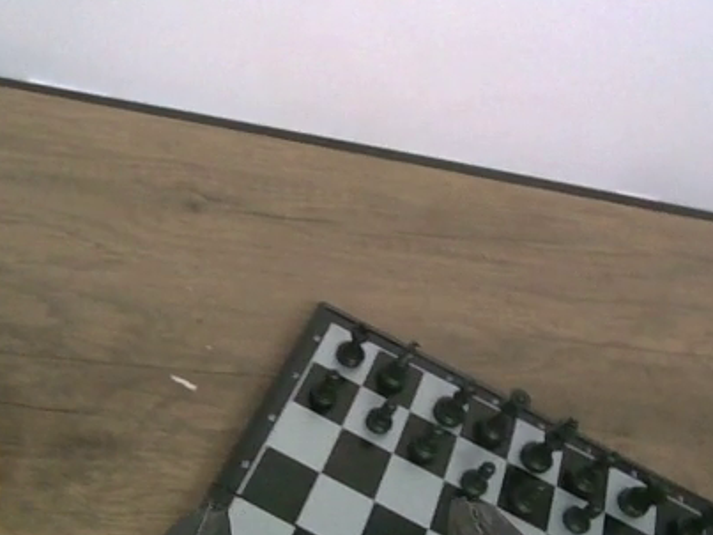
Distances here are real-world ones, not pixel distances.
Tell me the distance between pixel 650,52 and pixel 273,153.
About 32.1 centimetres

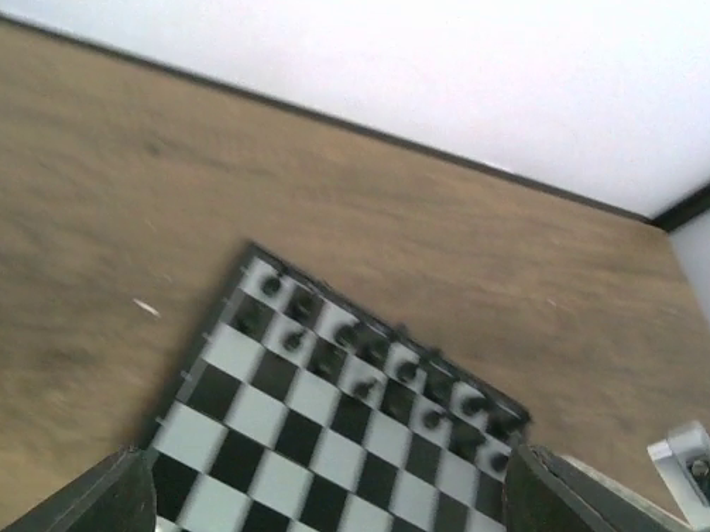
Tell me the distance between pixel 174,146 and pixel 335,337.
About 21.0 centimetres

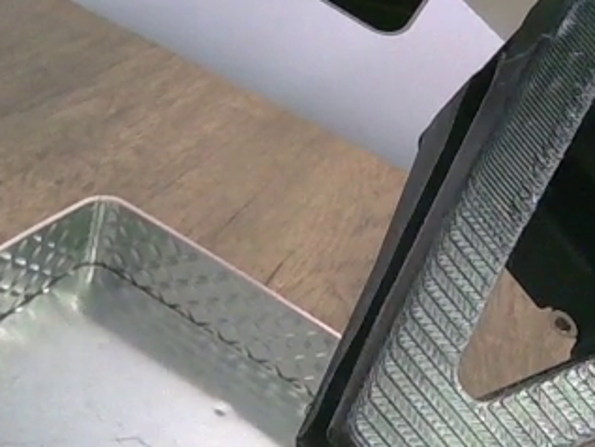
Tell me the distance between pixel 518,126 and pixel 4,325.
About 30.1 centimetres

